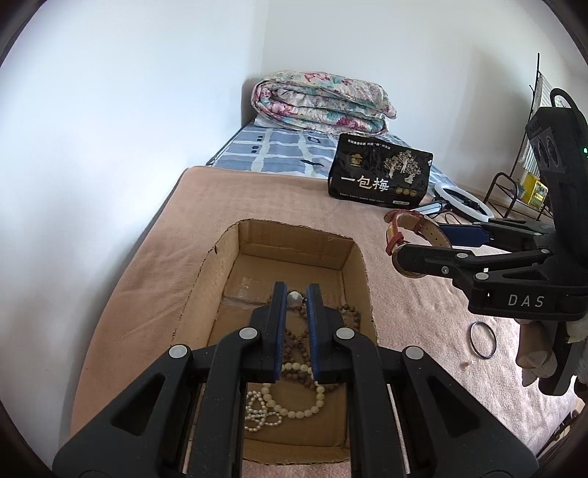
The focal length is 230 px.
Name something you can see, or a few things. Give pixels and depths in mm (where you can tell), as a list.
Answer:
- pink blanket (147, 279): 262 mm
- dark bangle (482, 338)

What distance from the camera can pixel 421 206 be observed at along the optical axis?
0.49m

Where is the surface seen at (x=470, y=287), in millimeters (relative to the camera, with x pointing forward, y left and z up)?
(83, -84, -26)

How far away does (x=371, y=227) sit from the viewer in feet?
1.42

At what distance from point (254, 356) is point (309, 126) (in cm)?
112.1

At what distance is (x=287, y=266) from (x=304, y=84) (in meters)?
0.93

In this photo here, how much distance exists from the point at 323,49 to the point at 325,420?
5.555 feet

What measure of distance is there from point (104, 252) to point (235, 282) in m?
0.20

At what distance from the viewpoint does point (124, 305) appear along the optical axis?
0.22 m

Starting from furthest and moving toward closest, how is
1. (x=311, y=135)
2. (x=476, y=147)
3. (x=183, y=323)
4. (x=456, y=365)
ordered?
(x=476, y=147)
(x=311, y=135)
(x=456, y=365)
(x=183, y=323)

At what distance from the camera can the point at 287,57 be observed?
116.0 cm

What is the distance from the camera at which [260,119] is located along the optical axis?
1.00m

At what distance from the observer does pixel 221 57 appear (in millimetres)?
532

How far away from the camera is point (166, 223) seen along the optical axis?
357 mm

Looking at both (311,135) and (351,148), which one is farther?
(311,135)

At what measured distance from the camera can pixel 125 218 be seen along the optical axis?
11.27 inches

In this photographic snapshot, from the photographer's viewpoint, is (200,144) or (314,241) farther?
(200,144)

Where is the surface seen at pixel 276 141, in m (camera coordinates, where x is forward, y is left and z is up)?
(0.862, 0.075, 0.371)
